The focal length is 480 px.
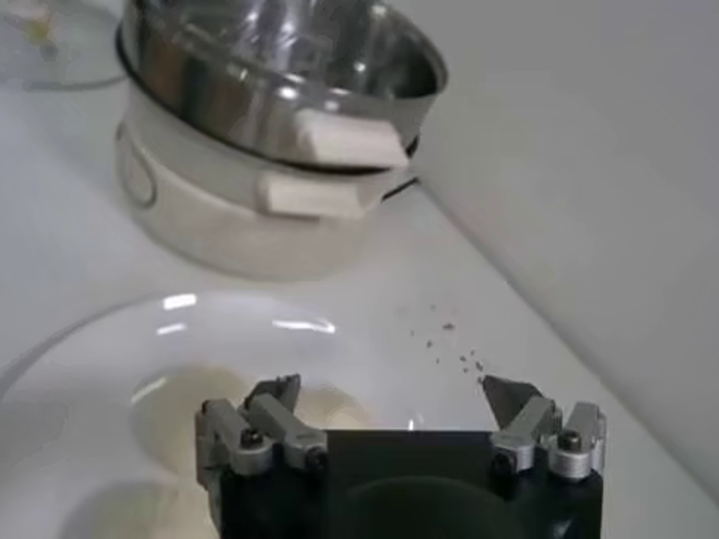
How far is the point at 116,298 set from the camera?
417 millimetres

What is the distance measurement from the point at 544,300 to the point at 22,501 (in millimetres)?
557

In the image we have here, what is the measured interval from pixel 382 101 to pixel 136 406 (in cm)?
29.2

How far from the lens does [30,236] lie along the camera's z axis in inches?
16.88

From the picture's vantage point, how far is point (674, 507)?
0.467 metres

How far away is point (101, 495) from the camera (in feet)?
1.012

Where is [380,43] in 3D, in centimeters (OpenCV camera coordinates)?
(2.3, -25.2, 53.3)

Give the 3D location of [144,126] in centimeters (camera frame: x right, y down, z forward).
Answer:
(-18.2, -12.1, 40.9)

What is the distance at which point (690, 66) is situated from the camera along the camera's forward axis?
1.479ft

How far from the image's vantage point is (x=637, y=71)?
0.487 metres

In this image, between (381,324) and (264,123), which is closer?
(264,123)

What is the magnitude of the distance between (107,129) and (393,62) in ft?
1.114

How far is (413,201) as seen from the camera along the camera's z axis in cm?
69.6

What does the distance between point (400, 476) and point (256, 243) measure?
33.5 centimetres

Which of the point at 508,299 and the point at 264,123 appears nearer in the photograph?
the point at 264,123

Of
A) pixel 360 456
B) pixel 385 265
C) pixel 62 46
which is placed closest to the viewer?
pixel 360 456

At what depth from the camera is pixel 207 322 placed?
1.347 ft

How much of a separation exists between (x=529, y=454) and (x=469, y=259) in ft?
1.660

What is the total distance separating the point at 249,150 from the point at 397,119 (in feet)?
0.394

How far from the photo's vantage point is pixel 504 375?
0.516 metres

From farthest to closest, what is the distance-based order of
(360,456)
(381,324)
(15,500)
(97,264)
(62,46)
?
(62,46) > (381,324) > (97,264) > (15,500) > (360,456)

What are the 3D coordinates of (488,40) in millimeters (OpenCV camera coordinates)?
(166, -294, 611)

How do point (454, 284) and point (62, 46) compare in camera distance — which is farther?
point (62, 46)
